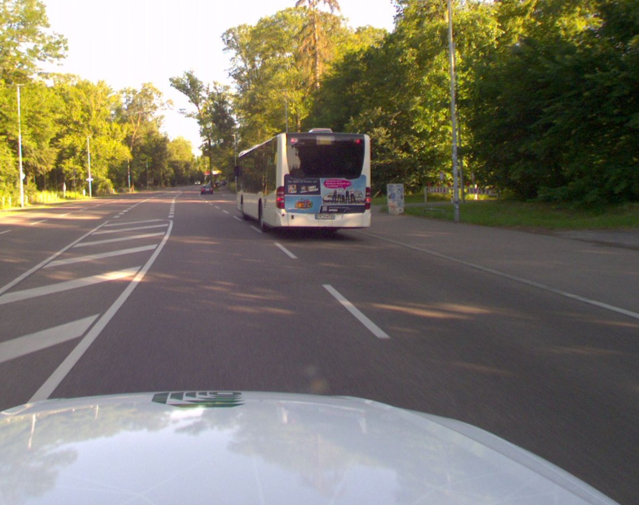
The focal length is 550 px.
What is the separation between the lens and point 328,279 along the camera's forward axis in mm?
9091

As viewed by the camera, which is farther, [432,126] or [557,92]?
[432,126]

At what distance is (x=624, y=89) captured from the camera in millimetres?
20220

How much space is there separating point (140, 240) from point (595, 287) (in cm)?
1009

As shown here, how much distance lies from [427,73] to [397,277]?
115 ft

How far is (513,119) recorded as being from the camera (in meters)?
25.8

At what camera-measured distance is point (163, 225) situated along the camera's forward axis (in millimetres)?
19334

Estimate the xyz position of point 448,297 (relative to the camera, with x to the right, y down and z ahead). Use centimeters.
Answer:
(157, 54, 795)

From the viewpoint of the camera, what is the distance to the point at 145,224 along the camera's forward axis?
65.6 feet

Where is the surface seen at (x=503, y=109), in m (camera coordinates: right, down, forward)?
(7.88, -6.43, 26.63)

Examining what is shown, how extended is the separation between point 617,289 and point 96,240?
11301mm

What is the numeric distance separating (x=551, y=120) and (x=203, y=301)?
64.5 feet

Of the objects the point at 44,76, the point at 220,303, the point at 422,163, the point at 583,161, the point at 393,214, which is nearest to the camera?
the point at 220,303

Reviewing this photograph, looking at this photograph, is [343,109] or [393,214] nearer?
[393,214]

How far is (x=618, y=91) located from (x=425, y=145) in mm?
22115

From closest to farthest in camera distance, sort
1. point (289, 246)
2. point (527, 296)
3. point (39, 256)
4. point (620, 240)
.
point (527, 296) → point (39, 256) → point (289, 246) → point (620, 240)

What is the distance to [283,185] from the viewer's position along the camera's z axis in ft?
45.6

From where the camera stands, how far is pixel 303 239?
15.0m

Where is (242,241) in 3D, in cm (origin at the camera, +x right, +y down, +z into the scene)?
(-209, -27, 1429)

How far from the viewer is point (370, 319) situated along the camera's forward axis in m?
6.52

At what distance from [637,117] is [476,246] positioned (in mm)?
9530

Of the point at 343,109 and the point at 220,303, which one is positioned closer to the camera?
the point at 220,303

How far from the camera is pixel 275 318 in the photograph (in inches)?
252
